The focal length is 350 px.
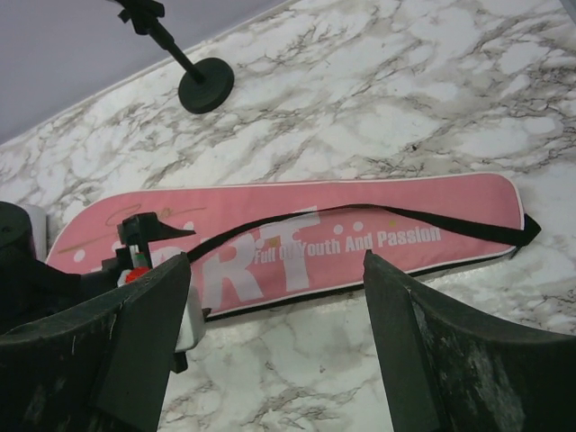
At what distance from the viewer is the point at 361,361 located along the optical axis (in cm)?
41.1

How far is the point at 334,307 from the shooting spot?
0.44 m

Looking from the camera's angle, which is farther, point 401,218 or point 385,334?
point 401,218

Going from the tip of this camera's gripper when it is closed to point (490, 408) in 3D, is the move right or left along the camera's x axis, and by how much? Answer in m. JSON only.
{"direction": "right", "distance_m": 0.041}

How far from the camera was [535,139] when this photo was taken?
0.42 meters

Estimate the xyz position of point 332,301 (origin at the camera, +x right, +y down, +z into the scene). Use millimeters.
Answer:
(53, 105, 443)

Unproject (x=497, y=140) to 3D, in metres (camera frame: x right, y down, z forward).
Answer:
(0.255, -0.095, 0.431)

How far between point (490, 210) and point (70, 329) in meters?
0.41

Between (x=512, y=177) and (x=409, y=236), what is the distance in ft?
0.48

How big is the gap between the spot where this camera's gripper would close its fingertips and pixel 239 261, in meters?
0.33

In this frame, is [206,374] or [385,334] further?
[206,374]

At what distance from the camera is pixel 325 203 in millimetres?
449

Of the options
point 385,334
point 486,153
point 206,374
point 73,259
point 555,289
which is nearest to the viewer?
point 385,334

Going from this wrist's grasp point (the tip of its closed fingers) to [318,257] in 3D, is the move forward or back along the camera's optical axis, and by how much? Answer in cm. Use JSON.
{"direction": "forward", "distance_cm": 28.1}

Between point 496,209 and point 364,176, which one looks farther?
point 364,176

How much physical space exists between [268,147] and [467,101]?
0.931ft

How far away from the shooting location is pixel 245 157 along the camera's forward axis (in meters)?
0.56

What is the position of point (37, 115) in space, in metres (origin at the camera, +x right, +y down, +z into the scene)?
(-0.568, -0.229, 0.784)

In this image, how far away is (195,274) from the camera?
1.591 feet

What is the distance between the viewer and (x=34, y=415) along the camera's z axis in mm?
62

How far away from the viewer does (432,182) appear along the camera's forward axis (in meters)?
0.42

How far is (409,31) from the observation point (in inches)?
20.57

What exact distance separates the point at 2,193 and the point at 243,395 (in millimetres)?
707

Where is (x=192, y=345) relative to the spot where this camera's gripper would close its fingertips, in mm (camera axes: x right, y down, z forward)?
(-59, 64, 83)

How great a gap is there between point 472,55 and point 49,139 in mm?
824

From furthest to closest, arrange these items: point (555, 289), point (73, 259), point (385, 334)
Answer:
point (73, 259) > point (555, 289) > point (385, 334)

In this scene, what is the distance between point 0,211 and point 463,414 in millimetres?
274
